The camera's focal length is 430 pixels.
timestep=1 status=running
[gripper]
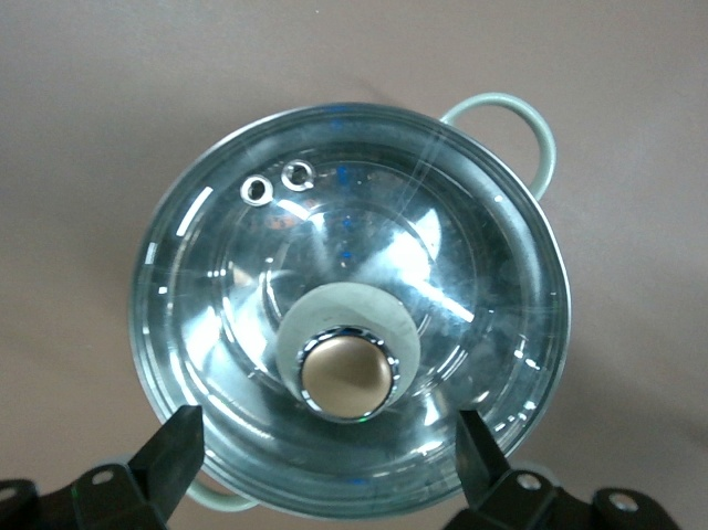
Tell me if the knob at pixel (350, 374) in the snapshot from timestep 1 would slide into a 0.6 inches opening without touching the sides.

No.

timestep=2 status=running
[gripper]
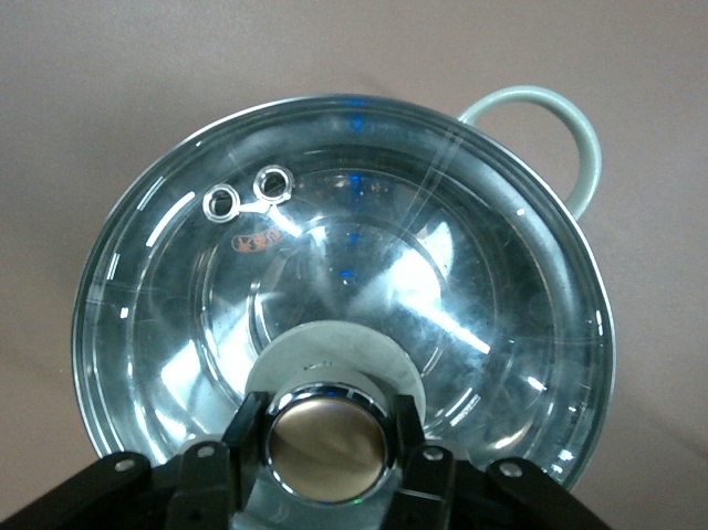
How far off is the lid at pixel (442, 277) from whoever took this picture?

I'd estimate 8.4 inches.

